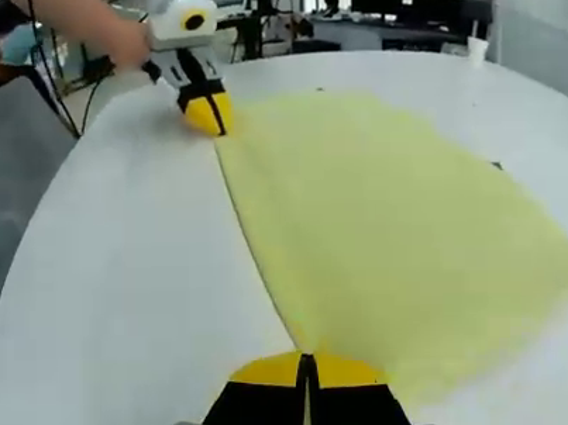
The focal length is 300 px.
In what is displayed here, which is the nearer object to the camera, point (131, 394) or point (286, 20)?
point (131, 394)

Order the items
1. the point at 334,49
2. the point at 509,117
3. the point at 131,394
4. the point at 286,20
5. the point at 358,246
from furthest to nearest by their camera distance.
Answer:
the point at 286,20 > the point at 334,49 > the point at 509,117 > the point at 358,246 > the point at 131,394

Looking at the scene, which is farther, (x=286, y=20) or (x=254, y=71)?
(x=286, y=20)

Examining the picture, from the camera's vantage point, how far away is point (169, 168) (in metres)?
0.265

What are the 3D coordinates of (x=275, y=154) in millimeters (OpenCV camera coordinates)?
(-8, -52, 261)

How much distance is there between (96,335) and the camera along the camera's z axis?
0.131 meters

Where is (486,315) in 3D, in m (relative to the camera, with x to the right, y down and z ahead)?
(0.098, 0.051, 0.115)

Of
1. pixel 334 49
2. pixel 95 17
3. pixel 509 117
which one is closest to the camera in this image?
pixel 95 17

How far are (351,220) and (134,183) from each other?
19.5 cm

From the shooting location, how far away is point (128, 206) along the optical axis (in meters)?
0.223

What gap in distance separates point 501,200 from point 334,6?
5.086 metres

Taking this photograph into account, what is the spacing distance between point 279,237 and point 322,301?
0.173 ft

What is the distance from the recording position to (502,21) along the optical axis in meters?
0.705

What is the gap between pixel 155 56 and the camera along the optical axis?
0.290 metres

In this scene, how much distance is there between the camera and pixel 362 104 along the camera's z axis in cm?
34.8

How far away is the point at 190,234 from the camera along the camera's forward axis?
19.0 centimetres

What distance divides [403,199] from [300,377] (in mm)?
146

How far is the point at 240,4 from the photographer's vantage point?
25.99 inches

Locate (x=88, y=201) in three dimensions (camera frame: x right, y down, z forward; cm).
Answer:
(-18.5, -1.1, 23.8)

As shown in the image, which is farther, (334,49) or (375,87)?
(334,49)

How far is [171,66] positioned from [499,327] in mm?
372

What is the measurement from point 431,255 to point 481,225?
0.050 m

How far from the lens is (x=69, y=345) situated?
124 millimetres
